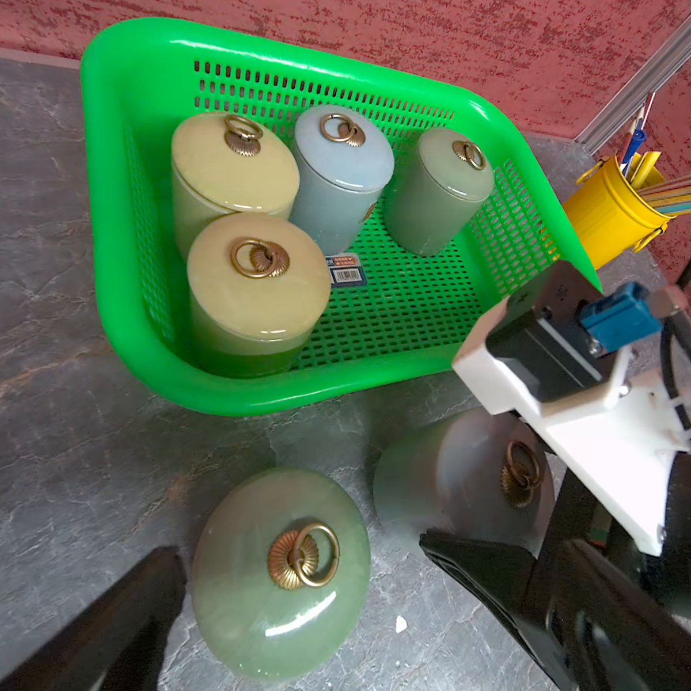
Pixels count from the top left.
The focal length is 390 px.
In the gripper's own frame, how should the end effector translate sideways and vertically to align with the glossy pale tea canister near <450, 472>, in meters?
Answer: 0.042 meters to the right, then 0.058 meters down
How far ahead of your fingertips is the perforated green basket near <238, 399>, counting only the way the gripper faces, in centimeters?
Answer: ~8.8 centimeters
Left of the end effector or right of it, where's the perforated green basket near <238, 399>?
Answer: Left
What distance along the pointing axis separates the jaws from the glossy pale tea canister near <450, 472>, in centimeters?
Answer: ~8.8 centimeters
